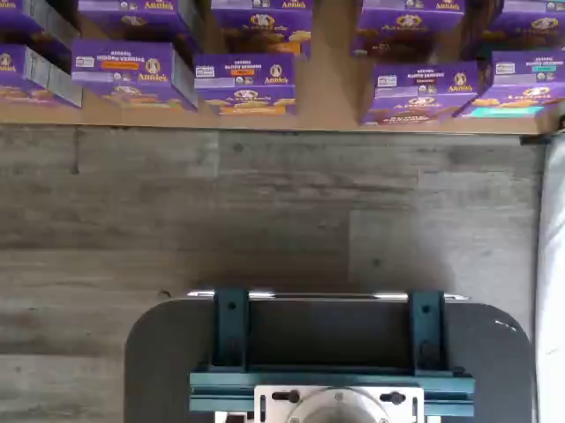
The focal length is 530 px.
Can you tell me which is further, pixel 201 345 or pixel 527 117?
pixel 527 117

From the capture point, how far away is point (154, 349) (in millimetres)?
666

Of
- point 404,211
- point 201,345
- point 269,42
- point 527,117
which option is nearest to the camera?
point 201,345

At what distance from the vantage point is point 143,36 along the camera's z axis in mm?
769

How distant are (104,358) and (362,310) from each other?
0.577m

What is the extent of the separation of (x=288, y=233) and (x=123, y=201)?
316mm

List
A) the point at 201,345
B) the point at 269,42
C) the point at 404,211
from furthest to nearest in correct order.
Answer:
the point at 404,211 → the point at 269,42 → the point at 201,345

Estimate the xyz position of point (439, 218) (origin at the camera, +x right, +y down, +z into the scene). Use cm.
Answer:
(27.4, -0.6, 97.9)

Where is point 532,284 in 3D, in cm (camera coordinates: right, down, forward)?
(44.2, 11.5, 97.5)

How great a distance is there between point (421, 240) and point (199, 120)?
1.490 feet

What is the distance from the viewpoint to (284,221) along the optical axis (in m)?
0.992

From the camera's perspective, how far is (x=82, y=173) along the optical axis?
3.295 ft

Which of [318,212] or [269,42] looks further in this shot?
[318,212]

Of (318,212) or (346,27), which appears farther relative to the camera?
(318,212)

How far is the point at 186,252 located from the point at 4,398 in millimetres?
447

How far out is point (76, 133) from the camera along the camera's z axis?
1.003 m

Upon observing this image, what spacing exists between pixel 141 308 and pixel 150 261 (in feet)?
0.299

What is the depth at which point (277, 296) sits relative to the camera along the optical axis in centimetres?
68.6

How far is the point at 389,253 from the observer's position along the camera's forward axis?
0.984 meters

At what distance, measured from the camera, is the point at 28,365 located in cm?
101.4

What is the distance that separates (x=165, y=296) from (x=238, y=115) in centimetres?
36.8

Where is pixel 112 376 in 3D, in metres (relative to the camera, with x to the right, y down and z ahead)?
(-0.334, 0.293, 1.007)

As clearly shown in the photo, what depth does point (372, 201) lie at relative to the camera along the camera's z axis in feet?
3.228
